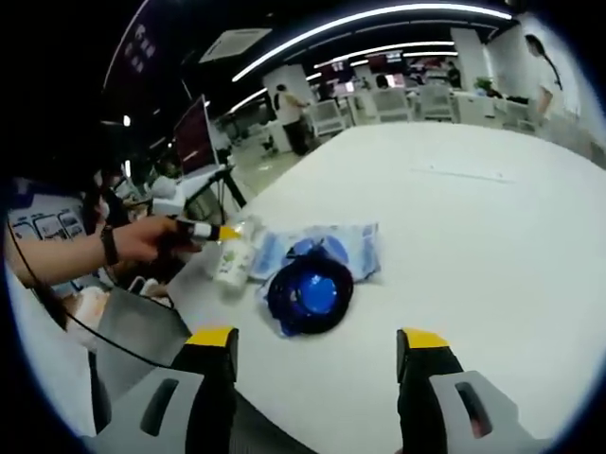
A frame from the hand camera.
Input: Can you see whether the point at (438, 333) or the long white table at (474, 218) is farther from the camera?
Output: The long white table at (474, 218).
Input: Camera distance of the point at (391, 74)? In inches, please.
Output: Approx. 86.8in.
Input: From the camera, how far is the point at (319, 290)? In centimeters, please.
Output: Approx. 27.0cm.
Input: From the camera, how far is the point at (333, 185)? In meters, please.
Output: Approx. 0.518m.
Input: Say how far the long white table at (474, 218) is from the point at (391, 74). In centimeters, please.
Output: Approx. 332.8cm.
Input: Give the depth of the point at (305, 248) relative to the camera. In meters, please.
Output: Approx. 0.339m.
